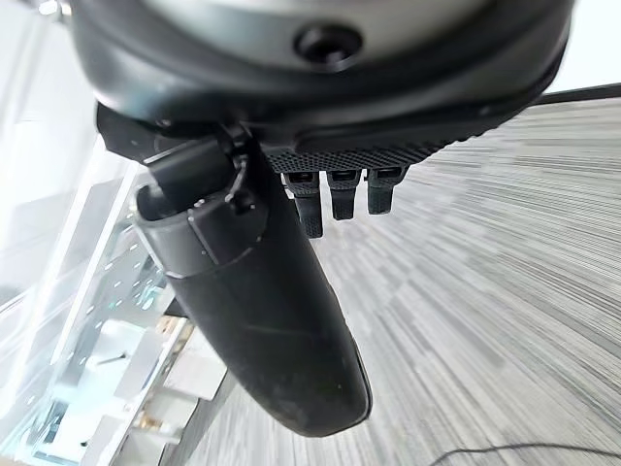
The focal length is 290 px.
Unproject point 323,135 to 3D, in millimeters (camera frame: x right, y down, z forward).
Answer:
(3, -23, 62)

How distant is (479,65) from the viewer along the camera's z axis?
0.165ft

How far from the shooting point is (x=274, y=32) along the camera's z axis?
0.152 feet

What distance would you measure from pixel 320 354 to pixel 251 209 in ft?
0.138

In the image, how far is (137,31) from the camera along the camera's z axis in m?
0.045

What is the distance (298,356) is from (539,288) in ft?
2.849

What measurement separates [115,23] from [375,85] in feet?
0.138

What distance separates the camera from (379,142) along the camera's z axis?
67 mm

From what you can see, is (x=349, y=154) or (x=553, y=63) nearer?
(x=553, y=63)

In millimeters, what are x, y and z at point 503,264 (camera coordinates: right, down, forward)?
(542, 62, 826)

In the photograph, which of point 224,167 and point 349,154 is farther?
point 349,154

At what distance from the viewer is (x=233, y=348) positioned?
2.77 inches

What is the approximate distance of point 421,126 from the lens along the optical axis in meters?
0.061

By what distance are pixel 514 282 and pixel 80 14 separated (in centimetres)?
94.5

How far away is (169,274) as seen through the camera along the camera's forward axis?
0.214 ft

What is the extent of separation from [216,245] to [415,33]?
0.051 m

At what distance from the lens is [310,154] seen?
8.4 centimetres

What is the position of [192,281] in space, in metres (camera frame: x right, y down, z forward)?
(-0.026, 0.008, 0.064)

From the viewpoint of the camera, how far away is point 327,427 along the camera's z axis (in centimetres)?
8.5

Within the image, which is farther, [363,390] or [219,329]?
[363,390]

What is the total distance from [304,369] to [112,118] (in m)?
0.071
